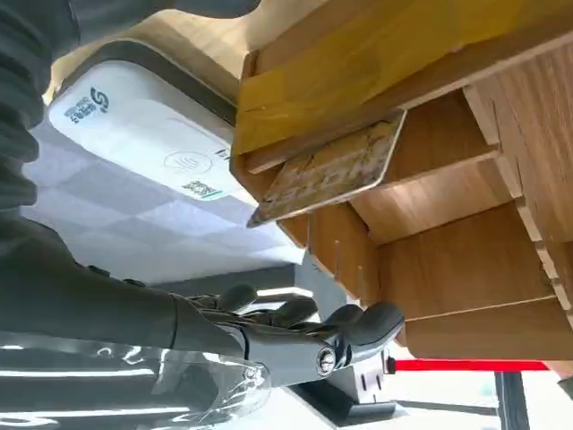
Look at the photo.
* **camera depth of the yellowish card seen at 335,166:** 13.1 centimetres
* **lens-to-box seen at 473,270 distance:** 20.5 centimetres
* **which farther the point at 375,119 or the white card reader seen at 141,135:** The white card reader seen at 141,135
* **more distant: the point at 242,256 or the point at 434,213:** The point at 242,256
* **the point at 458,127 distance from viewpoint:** 13.9 centimetres
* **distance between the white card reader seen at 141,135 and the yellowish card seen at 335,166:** 13.9 centimetres
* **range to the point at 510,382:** 268.3 centimetres
